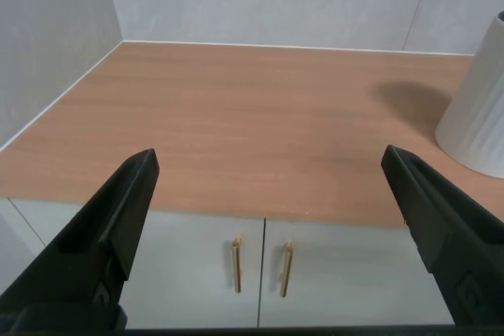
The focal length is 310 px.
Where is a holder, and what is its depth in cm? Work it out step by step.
Pixel: (501, 103)
Endpoints: (492, 21), (492, 175)
Size in pixels = 175 - 21 = 154 px
True size ≈ 21.5 cm
Depth = focal length × true size / size in pixels = 310 × 21.5 / 154 = 43.3 cm
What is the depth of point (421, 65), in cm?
71.5
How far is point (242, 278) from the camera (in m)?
0.543
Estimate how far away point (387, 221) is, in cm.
37.1
